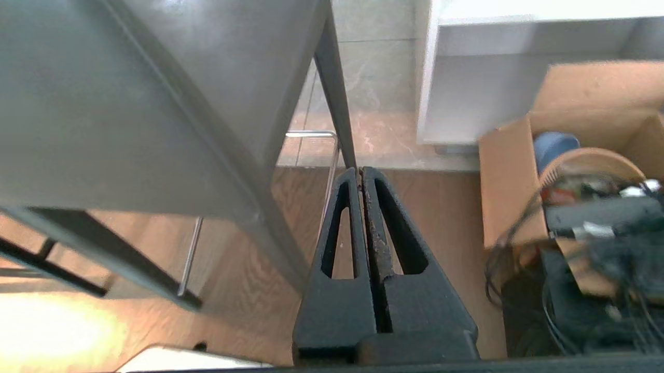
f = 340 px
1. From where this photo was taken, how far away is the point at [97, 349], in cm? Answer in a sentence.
That's 85.6 cm.
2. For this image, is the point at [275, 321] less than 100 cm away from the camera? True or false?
True.
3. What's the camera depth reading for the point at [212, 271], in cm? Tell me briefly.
Close to 91.3 cm.
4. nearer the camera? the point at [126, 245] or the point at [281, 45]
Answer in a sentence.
Pretty sure it's the point at [281, 45].
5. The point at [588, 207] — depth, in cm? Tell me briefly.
Roughly 62.8 cm from the viewpoint.
